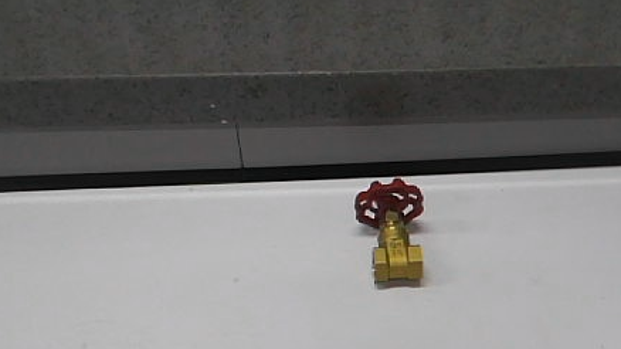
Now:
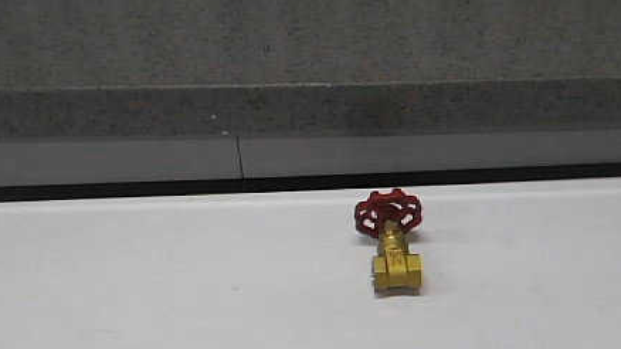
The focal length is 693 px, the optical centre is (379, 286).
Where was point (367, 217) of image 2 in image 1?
[368, 208]
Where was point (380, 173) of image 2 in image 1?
[381, 162]
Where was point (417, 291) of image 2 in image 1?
[418, 282]
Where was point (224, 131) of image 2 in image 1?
[224, 120]
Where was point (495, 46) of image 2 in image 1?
[497, 32]
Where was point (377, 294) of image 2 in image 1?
[378, 285]
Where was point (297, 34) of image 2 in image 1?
[296, 21]
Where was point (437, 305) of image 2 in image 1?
[438, 297]
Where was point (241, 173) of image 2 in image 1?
[241, 163]
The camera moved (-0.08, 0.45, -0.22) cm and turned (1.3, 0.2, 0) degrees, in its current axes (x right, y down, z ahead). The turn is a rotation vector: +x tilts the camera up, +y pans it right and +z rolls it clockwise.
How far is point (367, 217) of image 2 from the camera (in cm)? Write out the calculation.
In image 1: (368, 208)
Lens distortion: small
With the camera's turn undone = (368, 208) rotated by (-1.3, -0.2, 0) degrees = (366, 224)
Disparity in y = 224 - 217 = 7 px, too small to triangulate
Depth by eye: about 52.0 cm
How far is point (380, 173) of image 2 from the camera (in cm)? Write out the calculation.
In image 1: (381, 162)
Lens distortion: small
With the camera's turn undone = (381, 162) rotated by (-1.3, -0.2, 0) degrees = (379, 178)
Disparity in y = 178 - 173 = 5 px, too small to triangulate
Depth by eye: about 59.7 cm
